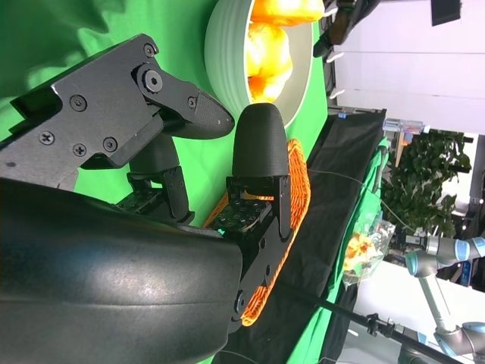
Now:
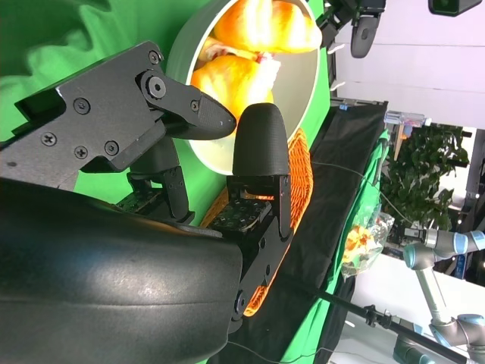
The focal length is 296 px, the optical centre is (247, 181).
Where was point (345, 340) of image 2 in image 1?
[349, 349]
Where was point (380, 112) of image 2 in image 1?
[379, 120]
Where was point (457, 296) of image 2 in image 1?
[461, 304]
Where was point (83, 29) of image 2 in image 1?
[81, 50]
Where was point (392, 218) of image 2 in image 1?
[393, 226]
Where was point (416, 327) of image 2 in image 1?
[420, 335]
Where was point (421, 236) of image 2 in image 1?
[423, 244]
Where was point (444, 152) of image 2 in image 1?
[446, 158]
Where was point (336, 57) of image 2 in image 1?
[335, 65]
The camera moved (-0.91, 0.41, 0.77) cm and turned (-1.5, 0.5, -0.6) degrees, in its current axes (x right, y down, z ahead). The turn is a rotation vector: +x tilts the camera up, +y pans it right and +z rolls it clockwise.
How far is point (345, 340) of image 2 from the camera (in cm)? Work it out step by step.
Same point in image 1: (349, 349)
Lens distortion: small
Without the rotation = (349, 349) rotated by (1.5, -0.5, 0.6) degrees = (343, 339)
Disparity in x = 343 - 345 = -2 px, too small to triangulate
Depth: about 146.6 cm
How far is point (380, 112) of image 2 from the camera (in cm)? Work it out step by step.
Same point in image 1: (379, 120)
Lens distortion: small
Without the rotation = (379, 120) rotated by (1.5, -0.5, 0.6) degrees = (377, 114)
Disparity in x = 377 - 380 = -3 px, too small to triangulate
Depth: about 119.5 cm
